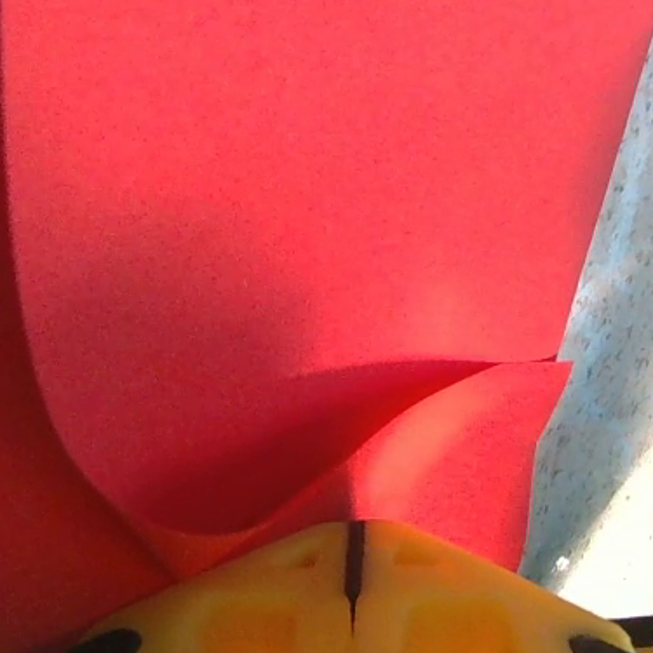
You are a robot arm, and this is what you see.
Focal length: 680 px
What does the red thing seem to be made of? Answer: It seems to be made of paper, thin foam or a similar flexible material.
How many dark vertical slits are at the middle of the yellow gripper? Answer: There is one dark slit in the middle.
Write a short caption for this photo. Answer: A yellow gripper sits in front of a curled red sheet of material on a speckled surface.
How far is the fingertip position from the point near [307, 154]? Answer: 5.6 centimeters
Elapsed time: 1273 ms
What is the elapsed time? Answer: 1273 ms
